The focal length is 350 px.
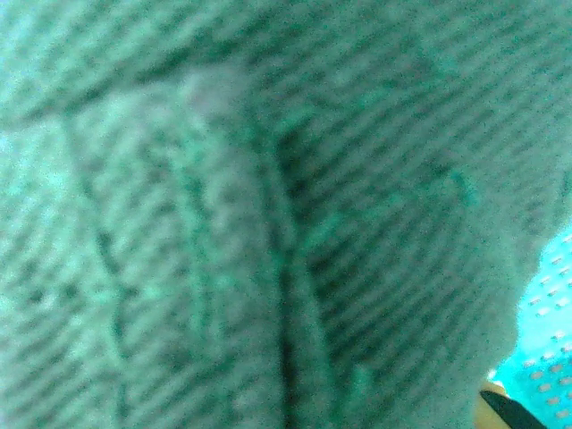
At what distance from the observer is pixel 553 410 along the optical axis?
24.7 centimetres

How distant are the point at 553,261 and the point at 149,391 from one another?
1.018 feet

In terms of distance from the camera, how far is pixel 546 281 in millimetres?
268

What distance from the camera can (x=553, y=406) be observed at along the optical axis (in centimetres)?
24.8

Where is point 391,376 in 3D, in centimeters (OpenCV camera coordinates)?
(1.8, 2.7, 6.0)

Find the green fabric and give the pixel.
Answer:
(250, 223)

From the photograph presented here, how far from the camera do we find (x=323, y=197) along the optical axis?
0.056 metres

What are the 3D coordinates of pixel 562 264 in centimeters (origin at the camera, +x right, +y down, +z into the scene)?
(20.9, 3.5, 26.3)

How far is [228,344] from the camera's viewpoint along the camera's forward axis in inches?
2.16

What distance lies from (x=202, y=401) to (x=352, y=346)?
0.084 ft

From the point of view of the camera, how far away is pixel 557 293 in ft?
0.862

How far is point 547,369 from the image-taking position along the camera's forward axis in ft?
0.839

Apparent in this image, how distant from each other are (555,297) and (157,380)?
0.308m

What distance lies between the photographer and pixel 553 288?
0.265 m
